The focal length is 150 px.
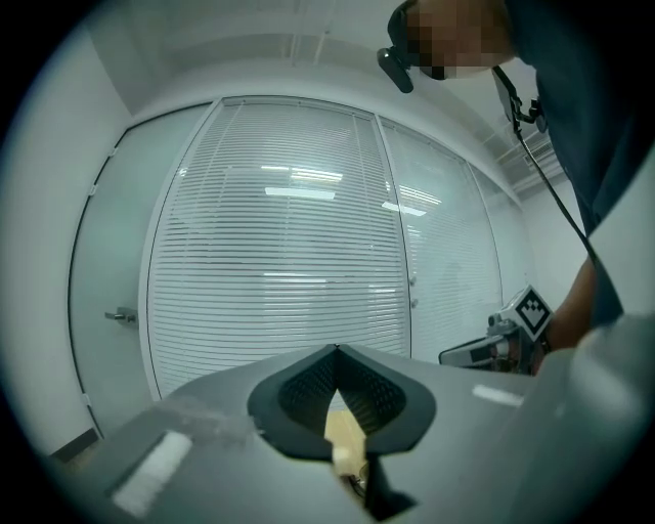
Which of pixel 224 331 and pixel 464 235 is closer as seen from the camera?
pixel 224 331

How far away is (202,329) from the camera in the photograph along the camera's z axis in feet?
1.534

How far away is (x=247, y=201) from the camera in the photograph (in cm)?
60.1

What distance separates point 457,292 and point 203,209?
1.421 m

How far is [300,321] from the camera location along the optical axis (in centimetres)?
56.7

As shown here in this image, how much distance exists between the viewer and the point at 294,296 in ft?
1.899

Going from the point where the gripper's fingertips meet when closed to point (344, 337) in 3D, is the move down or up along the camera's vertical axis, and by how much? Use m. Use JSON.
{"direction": "down", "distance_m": 0.253}

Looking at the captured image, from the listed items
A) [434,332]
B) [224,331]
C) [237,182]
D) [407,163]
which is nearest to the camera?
[224,331]

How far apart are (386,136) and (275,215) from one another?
97.7cm

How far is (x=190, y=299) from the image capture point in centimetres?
47.6

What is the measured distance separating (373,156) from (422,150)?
551 mm

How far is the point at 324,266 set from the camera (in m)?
0.627

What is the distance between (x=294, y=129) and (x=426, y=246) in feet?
3.318

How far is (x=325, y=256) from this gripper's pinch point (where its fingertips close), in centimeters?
53.1

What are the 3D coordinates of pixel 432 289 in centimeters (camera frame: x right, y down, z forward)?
(55.4, 14.3, 73.0)

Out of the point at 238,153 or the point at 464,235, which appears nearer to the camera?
the point at 238,153

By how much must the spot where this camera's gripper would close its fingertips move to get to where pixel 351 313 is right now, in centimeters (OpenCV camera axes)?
(8.7, 15.9, 50.7)

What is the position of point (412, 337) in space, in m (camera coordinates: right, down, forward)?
(0.413, 0.368, 0.660)

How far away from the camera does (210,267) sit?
1.704 ft

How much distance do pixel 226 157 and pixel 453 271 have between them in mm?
1425

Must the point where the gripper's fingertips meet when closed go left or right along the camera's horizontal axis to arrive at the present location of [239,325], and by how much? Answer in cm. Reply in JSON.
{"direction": "left", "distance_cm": 34.1}

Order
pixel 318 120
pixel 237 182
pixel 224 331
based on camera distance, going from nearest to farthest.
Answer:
1. pixel 224 331
2. pixel 237 182
3. pixel 318 120

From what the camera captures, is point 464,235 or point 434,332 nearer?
point 434,332

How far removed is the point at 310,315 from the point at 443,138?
198.2 cm

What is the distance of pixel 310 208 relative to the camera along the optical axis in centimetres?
65.9

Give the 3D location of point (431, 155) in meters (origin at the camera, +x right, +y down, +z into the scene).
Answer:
(0.843, -0.885, 0.979)

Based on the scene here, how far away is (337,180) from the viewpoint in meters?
0.715
